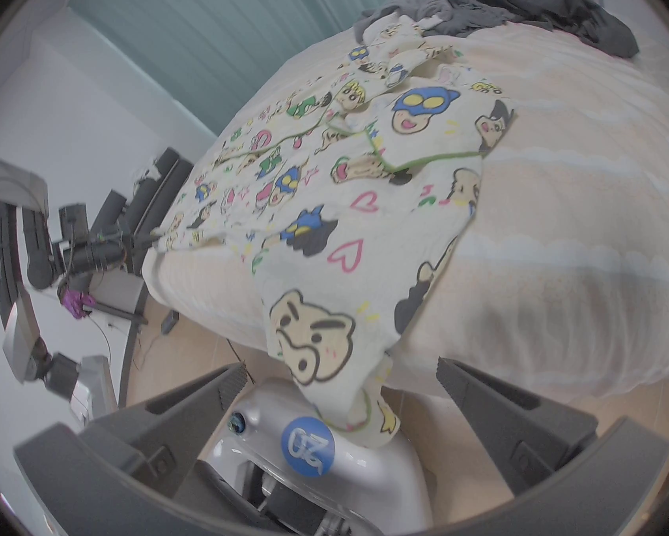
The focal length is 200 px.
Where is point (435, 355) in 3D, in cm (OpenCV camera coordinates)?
(5.9, 5.1, 10.6)

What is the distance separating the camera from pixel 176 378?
874 mm

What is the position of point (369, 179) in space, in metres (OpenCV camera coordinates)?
(0.025, -0.063, 0.137)

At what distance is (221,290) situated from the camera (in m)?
0.206

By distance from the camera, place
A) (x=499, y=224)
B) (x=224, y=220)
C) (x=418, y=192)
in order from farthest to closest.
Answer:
(x=224, y=220), (x=418, y=192), (x=499, y=224)

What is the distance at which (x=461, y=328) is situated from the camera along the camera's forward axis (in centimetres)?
9.9

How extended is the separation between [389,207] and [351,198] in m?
0.031

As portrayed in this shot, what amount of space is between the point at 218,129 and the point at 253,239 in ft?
8.112

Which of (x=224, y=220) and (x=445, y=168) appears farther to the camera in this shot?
(x=224, y=220)

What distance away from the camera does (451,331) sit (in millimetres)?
101

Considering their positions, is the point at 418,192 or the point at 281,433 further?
the point at 281,433

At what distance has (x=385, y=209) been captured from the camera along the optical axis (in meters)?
0.125

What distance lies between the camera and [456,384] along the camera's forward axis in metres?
0.072

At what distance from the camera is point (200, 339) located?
0.878 m

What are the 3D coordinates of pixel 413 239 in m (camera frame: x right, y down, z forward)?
(0.044, -0.015, 0.108)

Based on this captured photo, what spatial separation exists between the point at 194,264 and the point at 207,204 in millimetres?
104

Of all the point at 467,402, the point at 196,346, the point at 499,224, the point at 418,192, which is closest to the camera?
the point at 467,402

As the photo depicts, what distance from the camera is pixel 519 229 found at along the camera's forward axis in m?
0.086

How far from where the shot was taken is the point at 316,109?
22.3 cm

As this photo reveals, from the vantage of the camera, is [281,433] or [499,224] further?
[281,433]

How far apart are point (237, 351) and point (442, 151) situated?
874 millimetres

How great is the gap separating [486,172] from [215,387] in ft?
0.593

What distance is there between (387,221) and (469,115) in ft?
0.308
